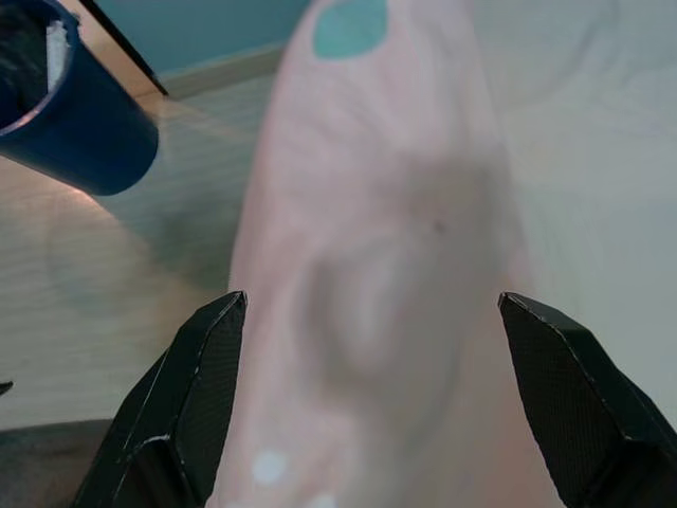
In this picture, how far from the camera is the spot at (174, 359)? (Unit: cm)

~7.7cm.

I'd like to know the distance between the spot at (110, 84) and the spot at (204, 238). (Unit: cm)

~35.1cm.

Tell me if the spot at (110, 84) is nearer to the camera than 40cm. Answer yes or no.

No.

